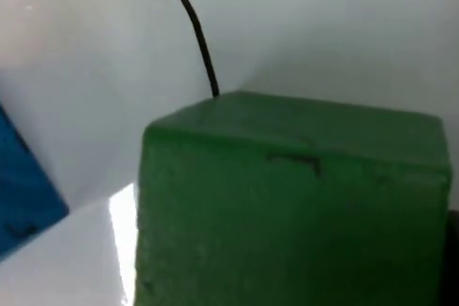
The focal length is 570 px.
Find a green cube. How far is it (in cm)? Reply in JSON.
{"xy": [279, 200], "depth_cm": 9.3}
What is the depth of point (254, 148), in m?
0.094
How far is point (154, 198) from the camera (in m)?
0.098
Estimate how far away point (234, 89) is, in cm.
14.3
